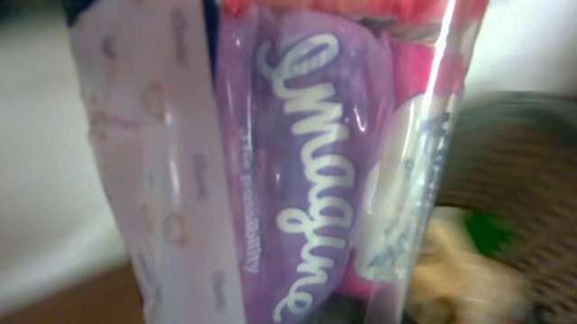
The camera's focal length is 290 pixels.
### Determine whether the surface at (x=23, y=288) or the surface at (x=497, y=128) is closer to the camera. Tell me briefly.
The closer one is the surface at (x=497, y=128).

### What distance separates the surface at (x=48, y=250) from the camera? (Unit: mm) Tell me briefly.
Looks like 417 mm.

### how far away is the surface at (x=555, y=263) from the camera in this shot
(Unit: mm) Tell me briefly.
It's 407 mm away.

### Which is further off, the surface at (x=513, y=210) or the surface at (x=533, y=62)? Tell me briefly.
The surface at (x=533, y=62) is the more distant one.

